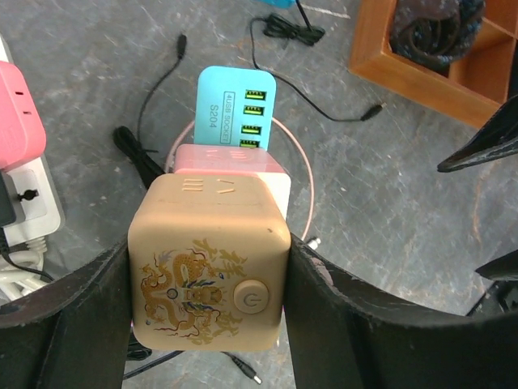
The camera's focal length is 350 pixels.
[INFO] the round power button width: 1.2 cm
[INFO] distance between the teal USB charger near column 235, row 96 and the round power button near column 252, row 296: 14.0 cm
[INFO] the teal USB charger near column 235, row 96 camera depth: 22.2 cm
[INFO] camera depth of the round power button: 12.1 cm
